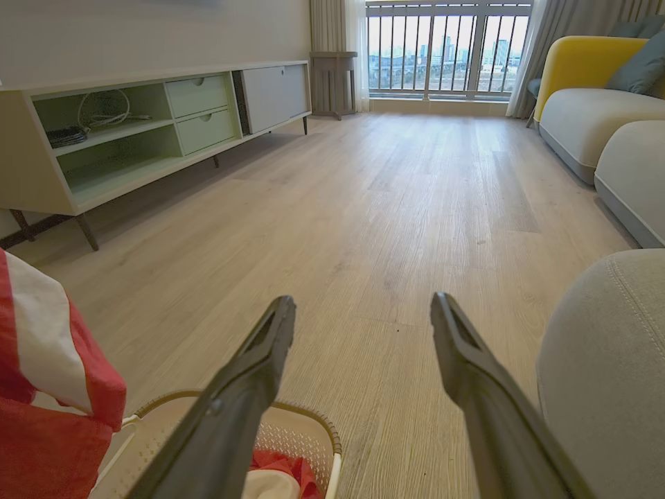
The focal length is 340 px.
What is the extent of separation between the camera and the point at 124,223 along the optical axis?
1.467 metres

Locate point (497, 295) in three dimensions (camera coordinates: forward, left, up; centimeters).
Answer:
(91.8, -45.2, -12.8)

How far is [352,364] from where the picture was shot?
0.744 metres

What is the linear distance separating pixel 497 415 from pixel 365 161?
7.042ft

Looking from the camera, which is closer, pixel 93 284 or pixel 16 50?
pixel 93 284

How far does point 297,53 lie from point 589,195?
278.3 centimetres

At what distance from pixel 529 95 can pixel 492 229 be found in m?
2.741

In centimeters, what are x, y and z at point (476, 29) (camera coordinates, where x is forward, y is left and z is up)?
(346.0, -149.5, 229.1)

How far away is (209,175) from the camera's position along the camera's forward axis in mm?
1967

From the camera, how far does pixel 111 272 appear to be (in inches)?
44.75

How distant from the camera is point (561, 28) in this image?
2960mm

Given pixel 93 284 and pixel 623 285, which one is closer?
pixel 623 285

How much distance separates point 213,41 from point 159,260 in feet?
5.502

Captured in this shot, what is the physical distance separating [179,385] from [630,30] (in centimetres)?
386.6

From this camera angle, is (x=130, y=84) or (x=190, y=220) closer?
(x=130, y=84)

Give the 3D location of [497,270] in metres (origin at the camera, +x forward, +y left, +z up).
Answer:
(1.023, -0.503, -0.066)

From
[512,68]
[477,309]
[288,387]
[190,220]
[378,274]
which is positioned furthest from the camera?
[512,68]

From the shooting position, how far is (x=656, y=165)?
3.226ft

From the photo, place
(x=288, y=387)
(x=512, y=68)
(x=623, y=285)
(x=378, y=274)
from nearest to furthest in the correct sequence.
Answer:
(x=623, y=285) → (x=288, y=387) → (x=378, y=274) → (x=512, y=68)

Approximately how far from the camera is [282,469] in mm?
512

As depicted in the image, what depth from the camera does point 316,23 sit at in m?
3.369

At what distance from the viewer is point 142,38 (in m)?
1.743

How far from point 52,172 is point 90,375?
1084 millimetres
